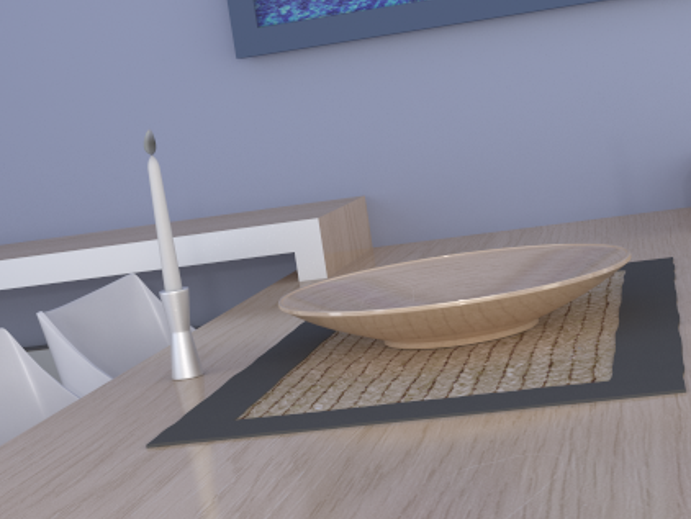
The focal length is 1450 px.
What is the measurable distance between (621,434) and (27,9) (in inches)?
96.4

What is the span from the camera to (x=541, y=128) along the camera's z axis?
10.6 feet

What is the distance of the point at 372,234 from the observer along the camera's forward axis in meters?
3.35

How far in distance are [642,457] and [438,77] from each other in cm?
208

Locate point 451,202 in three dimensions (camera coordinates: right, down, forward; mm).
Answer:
(241, -131, 3303)

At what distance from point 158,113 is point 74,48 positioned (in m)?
0.26

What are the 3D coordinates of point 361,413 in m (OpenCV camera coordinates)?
(0.02, 0.17, 1.61)

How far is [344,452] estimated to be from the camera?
1.46 meters

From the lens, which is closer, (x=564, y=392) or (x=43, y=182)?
(x=564, y=392)

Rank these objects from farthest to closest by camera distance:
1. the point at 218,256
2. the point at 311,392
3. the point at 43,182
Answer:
the point at 43,182
the point at 218,256
the point at 311,392

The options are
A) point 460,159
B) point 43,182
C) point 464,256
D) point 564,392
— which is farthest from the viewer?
point 43,182

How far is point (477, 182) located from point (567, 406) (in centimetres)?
181

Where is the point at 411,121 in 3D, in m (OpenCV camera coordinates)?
(0.15, -0.31, 3.30)

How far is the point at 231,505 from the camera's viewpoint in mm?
1331

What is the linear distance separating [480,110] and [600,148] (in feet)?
0.92

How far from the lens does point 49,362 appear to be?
3.49 meters

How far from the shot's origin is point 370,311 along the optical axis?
181 centimetres

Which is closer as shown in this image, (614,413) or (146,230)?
(614,413)

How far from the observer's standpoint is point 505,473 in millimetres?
1292

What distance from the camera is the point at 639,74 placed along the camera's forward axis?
10.4 feet

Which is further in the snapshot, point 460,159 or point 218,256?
point 460,159

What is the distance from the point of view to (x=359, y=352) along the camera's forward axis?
2.00 metres

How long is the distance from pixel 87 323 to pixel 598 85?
125 cm
